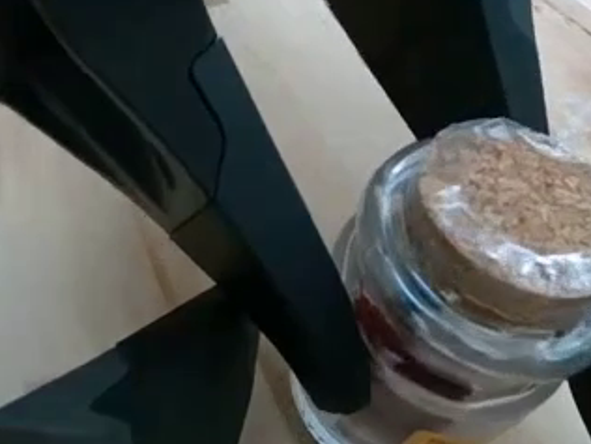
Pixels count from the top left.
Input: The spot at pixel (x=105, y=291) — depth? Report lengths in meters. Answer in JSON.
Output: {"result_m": 0.148}
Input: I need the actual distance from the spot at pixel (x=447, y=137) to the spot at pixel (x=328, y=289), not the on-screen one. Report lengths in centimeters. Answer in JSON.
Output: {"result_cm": 2.8}
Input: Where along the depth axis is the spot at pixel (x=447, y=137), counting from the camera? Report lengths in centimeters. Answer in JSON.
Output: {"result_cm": 8.5}
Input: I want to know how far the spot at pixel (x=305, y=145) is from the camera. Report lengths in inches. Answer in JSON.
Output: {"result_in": 7.2}
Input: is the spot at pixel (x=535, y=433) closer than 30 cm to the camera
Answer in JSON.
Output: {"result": true}
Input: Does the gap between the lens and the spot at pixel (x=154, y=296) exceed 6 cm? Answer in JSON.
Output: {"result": true}
